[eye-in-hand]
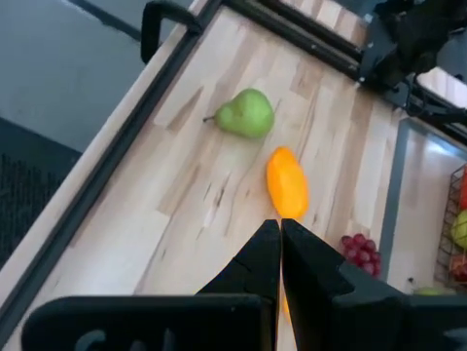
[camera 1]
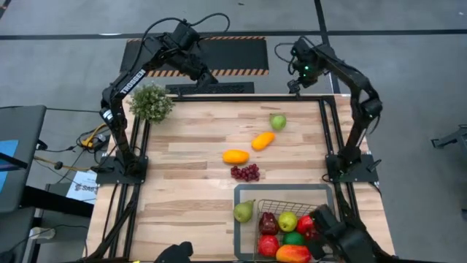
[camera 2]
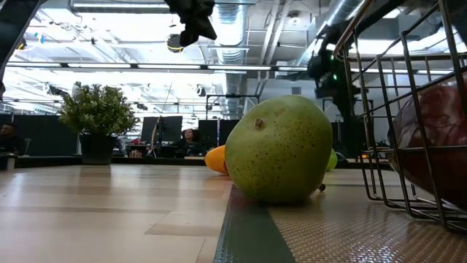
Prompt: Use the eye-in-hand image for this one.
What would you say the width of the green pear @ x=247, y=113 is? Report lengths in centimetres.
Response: I'd put it at 7.7 cm.

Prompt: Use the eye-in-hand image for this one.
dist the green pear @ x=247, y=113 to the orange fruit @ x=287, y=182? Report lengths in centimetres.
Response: Straight line: 11.7 cm.

